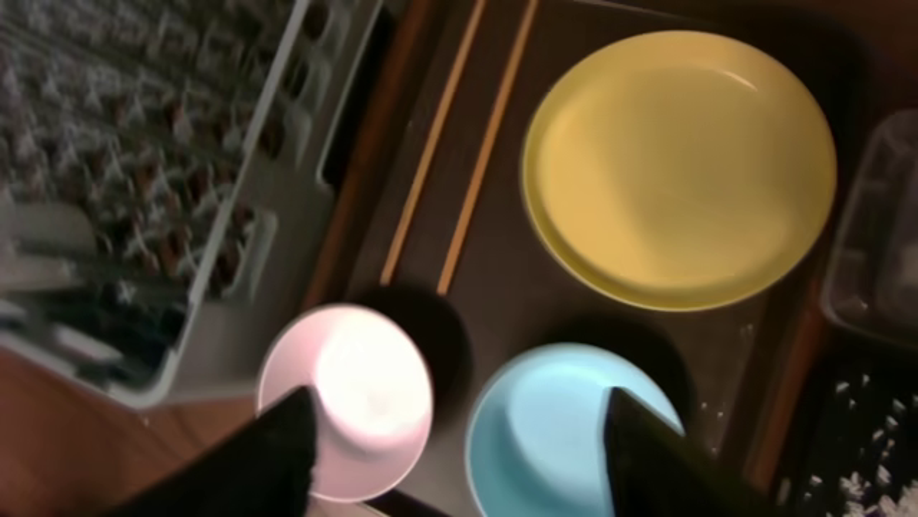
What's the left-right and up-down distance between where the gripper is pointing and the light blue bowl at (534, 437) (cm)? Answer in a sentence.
To face the light blue bowl at (534, 437) head-on, the hand should translate 5.1 cm right and 16.4 cm down.
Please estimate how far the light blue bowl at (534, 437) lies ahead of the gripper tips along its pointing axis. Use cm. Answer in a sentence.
Only counting the approach direction, the light blue bowl at (534, 437) is forward of the fingertip plane by 15.7 cm.
